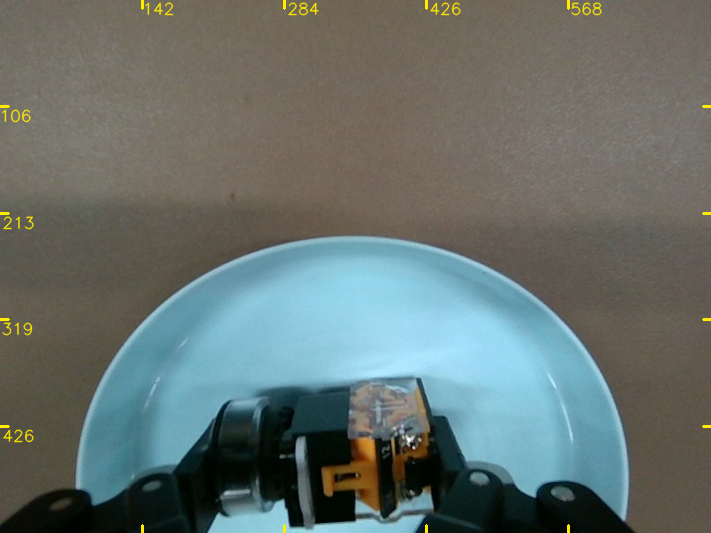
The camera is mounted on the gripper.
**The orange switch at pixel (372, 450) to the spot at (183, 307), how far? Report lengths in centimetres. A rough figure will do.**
approximately 7 cm

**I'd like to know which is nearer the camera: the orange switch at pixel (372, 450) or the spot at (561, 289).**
the orange switch at pixel (372, 450)

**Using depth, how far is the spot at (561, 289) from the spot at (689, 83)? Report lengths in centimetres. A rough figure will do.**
approximately 8 cm

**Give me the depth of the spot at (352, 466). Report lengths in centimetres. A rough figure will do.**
approximately 12 cm

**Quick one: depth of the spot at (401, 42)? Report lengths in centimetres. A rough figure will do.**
approximately 14 cm

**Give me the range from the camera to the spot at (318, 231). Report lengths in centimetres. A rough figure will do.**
approximately 15 cm

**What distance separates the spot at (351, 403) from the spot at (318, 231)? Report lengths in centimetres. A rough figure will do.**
approximately 6 cm

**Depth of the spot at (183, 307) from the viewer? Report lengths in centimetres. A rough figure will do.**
approximately 14 cm

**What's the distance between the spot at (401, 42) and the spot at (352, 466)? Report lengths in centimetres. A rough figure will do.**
approximately 13 cm

